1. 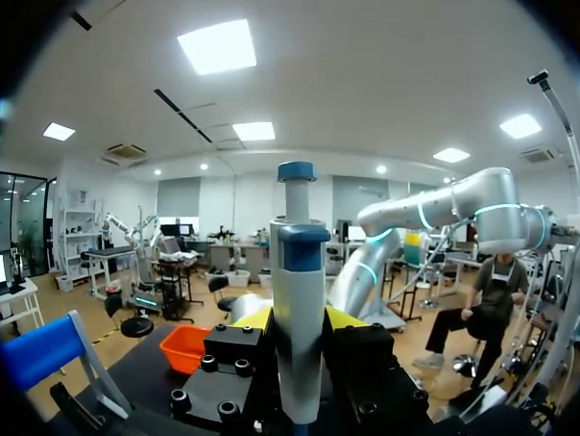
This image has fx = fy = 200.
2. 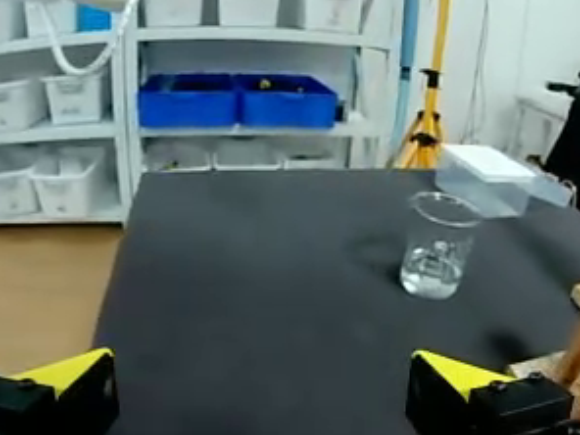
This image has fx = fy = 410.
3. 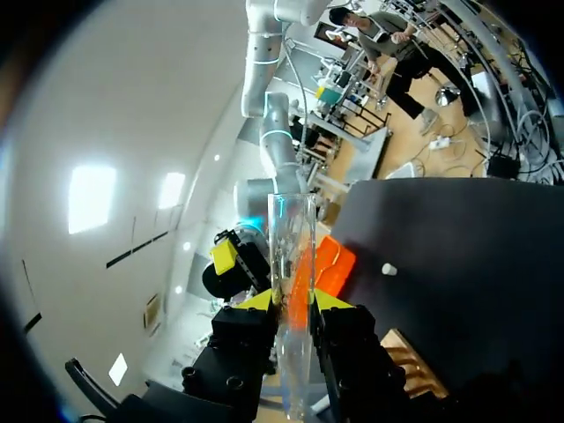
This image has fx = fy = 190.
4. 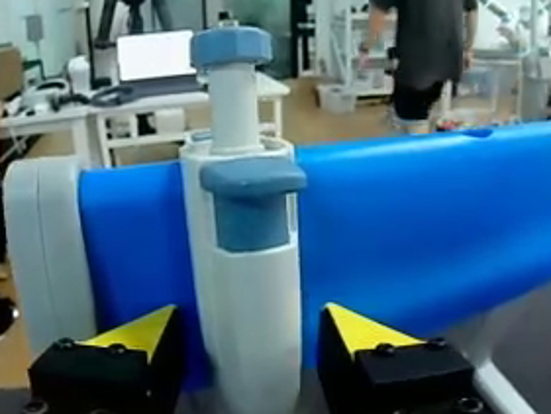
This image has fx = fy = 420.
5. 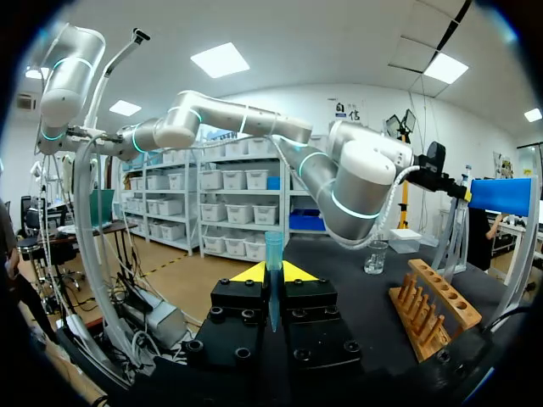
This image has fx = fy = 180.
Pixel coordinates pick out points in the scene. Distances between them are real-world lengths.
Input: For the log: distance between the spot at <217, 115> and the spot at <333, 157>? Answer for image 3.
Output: About 2.73 meters
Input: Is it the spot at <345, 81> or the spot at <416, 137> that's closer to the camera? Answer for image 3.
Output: The spot at <416, 137>
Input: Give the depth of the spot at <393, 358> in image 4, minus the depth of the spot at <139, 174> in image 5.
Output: -2.86 meters
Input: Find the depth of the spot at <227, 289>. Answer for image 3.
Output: About 0.28 meters
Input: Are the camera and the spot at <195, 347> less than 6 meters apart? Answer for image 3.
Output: Yes
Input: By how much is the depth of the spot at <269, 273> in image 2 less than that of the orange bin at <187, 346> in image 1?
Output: 0.13 meters
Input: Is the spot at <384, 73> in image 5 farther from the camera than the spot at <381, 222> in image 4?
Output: Yes
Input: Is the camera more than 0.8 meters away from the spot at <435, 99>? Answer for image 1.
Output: Yes
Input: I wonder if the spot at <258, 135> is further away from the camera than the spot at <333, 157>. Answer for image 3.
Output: Yes
